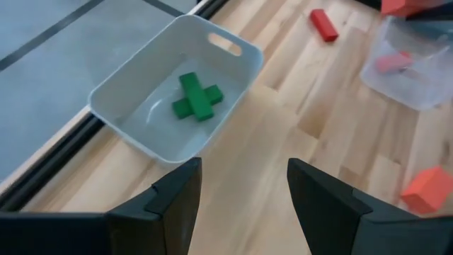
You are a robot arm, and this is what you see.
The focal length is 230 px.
Q: Does the white bin located at x=131, y=100 come after or before the image centre in a left-to-right scan?
A: Before
Q: If only the left half of the picture were blacked out, would the white bin located at x=131, y=100 be mostly blacked out too?
A: Yes
